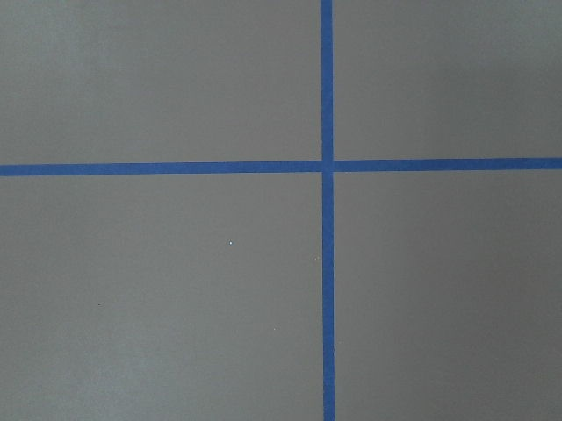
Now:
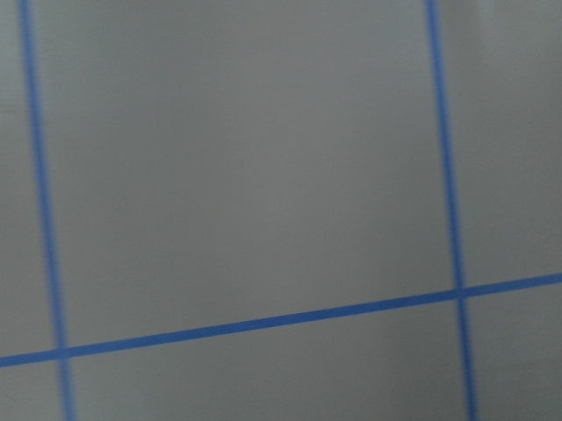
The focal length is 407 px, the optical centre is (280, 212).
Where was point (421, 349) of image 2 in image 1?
out of view
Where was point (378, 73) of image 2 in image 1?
out of view
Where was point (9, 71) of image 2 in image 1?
out of view
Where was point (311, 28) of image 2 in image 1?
out of view
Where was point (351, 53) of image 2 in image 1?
out of view
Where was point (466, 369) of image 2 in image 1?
out of view
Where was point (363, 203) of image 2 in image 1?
out of view
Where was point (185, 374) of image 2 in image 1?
[395, 217]
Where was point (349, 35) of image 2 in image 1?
out of view
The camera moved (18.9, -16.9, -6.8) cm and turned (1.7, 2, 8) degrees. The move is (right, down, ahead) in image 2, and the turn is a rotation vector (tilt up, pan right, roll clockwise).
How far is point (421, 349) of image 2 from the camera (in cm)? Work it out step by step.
Match in image 1: out of view, so can't triangulate
Depth ≈ 42.6 cm
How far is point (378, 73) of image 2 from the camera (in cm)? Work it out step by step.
Match in image 1: out of view, so can't triangulate
Depth ≈ 41.7 cm
